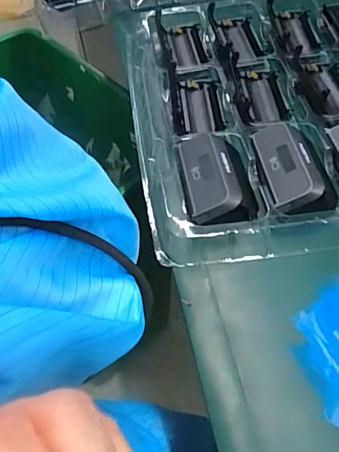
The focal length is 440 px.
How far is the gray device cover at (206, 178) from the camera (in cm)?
31.4
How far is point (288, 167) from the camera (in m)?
0.309
